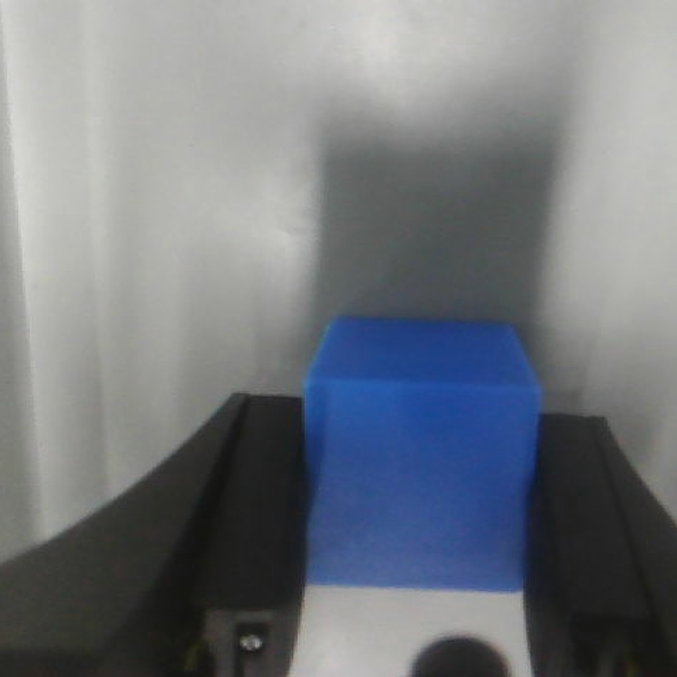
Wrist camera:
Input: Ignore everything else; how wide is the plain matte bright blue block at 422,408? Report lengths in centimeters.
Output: 3.4
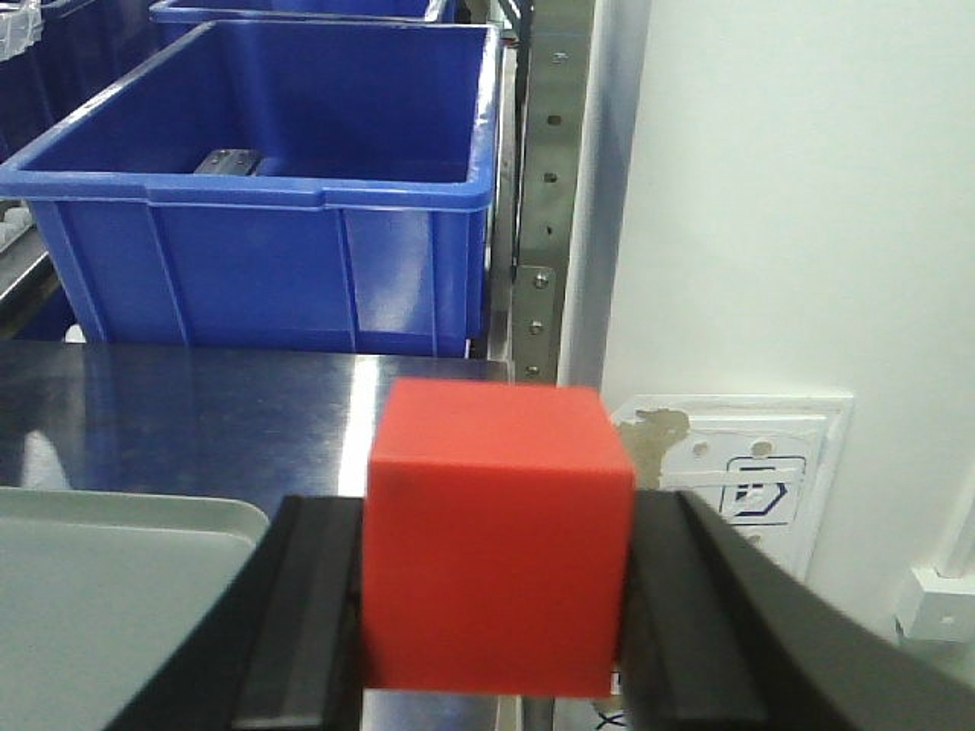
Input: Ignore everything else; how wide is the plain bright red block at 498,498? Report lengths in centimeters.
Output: 3.3
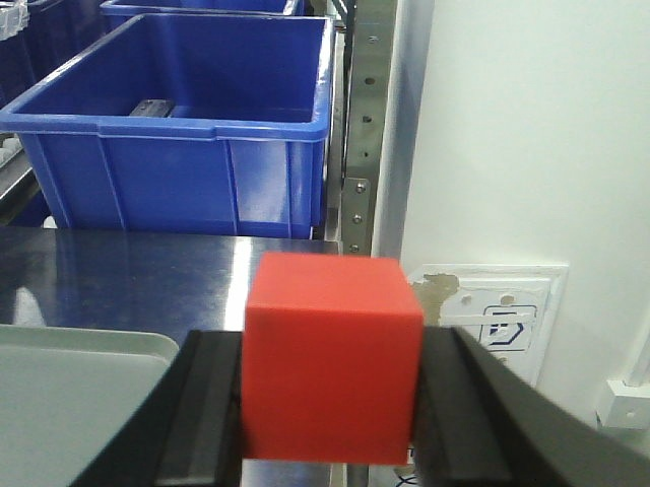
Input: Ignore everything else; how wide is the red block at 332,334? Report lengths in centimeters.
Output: 3.2
